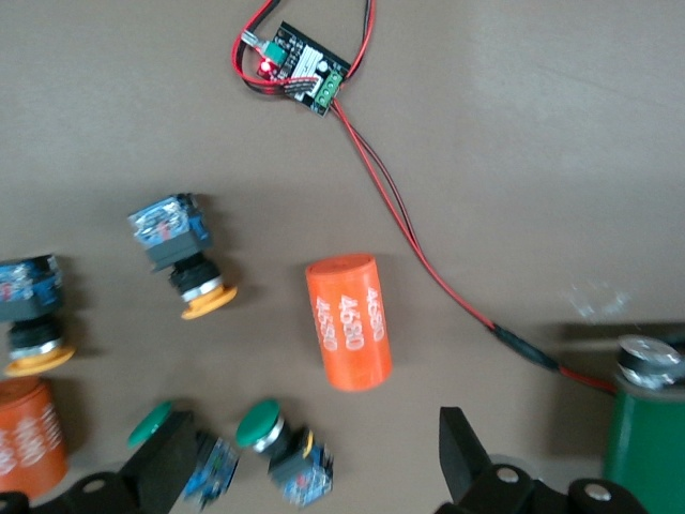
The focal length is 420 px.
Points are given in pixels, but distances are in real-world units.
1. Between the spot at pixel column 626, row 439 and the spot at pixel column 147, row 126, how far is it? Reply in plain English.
My estimate is 36.2 cm.
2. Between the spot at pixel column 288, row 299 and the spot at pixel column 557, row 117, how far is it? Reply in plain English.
My estimate is 21.8 cm.
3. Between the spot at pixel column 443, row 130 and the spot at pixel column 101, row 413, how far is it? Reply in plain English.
My estimate is 33.7 cm.
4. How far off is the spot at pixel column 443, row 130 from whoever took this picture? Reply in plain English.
26.9 cm or so.
